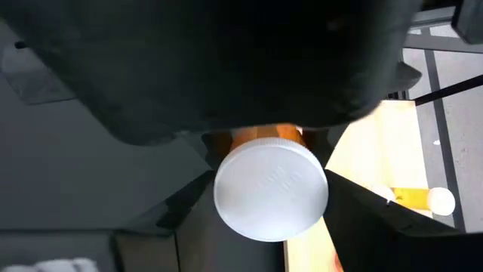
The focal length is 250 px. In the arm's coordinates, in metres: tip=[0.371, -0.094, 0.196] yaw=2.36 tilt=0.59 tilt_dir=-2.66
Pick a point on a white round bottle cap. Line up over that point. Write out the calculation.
White round bottle cap: pixel (270, 193)
Spot straight below the gripper: (266, 178)
Offset right in the image ≈ -0.002 m
Offset up in the image ≈ -0.006 m
Image right, in the arm's axes = (cos(yaw), sin(yaw)) = (cos(2.36), sin(2.36)) = (-0.710, 0.704)
Image up, in the arm's axes = (-sin(yaw), cos(yaw)) = (-0.704, -0.710)
Move = offset right × image right + offset up × image up = -0.002 × (-0.710, 0.704) + (-0.006) × (-0.704, -0.710) = (0.006, 0.003) m
Goal = tip + move = (0.371, -0.094) + (0.006, 0.003) = (0.377, -0.091) m
Distance to move = √(0.006² + 0.003²) = 0.007 m
Lined up to begin with (within 0.02 m)? 0.007 < 0.02, so yes
